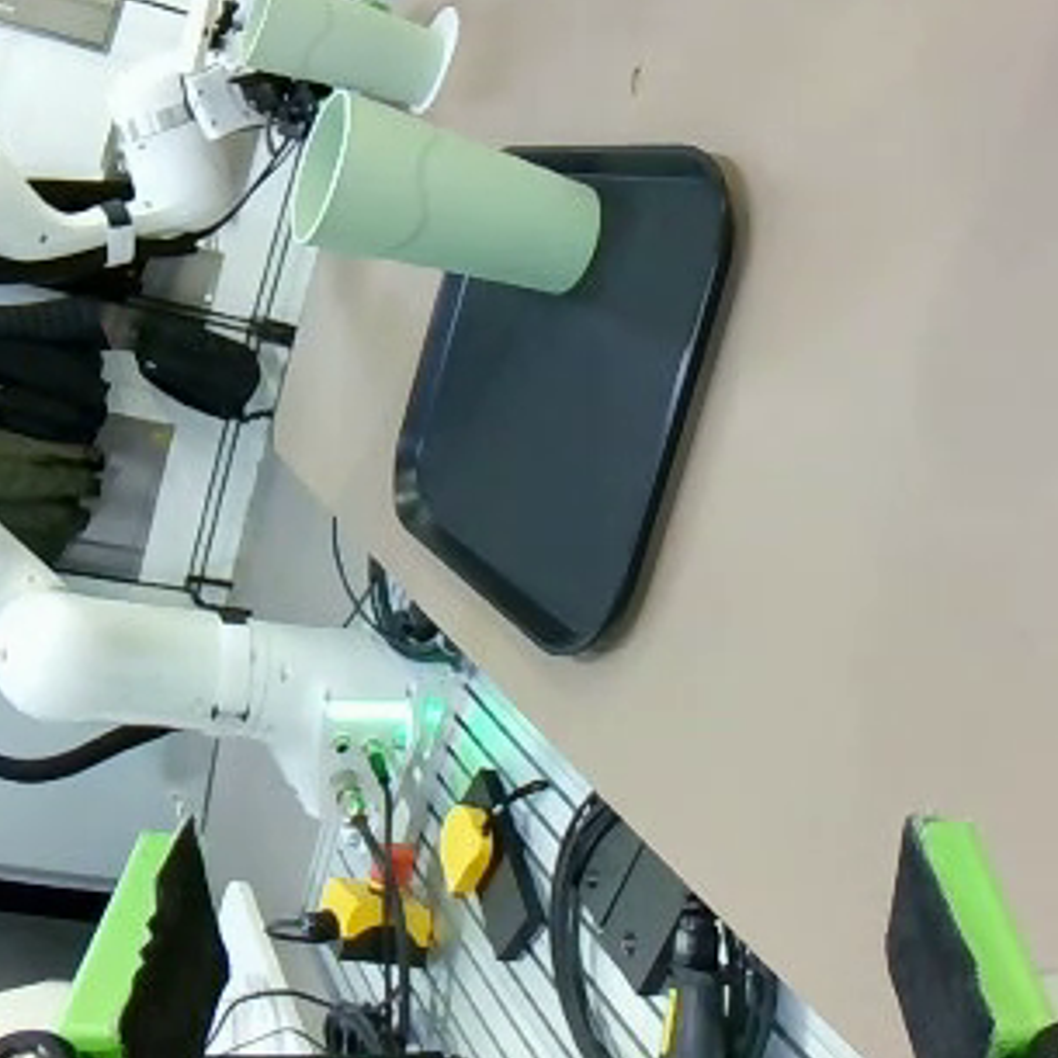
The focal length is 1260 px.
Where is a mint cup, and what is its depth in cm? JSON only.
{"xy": [397, 185], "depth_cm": 63.0}
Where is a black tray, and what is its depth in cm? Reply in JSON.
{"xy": [553, 400], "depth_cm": 71.2}
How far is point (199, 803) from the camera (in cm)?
484.5
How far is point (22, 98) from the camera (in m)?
3.980
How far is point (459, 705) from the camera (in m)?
1.087
